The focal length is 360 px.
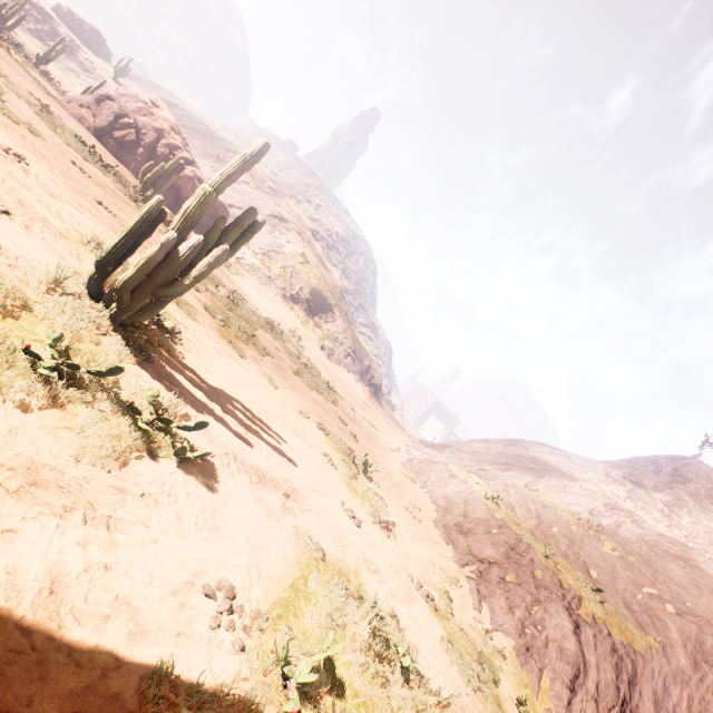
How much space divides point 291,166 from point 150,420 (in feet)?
275

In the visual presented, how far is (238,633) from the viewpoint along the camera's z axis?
10.4ft

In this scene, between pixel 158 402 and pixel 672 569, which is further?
pixel 672 569

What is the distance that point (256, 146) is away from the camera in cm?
580

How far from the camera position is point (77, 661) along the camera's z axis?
7.23 feet

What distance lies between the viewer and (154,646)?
2.62 meters

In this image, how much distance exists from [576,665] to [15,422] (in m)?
12.6

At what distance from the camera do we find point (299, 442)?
902cm

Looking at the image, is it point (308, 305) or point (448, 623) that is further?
point (308, 305)

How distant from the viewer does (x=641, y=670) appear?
10.2 m

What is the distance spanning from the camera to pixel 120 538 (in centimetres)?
306

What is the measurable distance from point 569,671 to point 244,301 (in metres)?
20.0

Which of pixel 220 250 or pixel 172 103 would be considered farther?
pixel 172 103

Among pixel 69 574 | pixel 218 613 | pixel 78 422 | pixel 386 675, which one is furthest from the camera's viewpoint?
pixel 386 675

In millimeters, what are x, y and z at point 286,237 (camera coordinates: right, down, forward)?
(-8301, -14145, 42500)

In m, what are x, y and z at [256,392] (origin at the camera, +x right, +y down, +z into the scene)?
(-2.61, 0.95, 9.34)

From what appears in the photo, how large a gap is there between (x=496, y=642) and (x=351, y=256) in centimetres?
7146

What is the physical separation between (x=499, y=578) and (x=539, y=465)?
75.7ft

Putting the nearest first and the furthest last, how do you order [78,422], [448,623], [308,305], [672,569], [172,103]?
[78,422]
[448,623]
[672,569]
[308,305]
[172,103]

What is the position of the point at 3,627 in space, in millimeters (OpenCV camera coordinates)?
(-2021, 1555, 2043)

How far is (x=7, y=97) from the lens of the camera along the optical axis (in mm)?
11734

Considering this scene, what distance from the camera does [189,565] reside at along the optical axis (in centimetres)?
344

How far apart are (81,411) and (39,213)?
219 inches
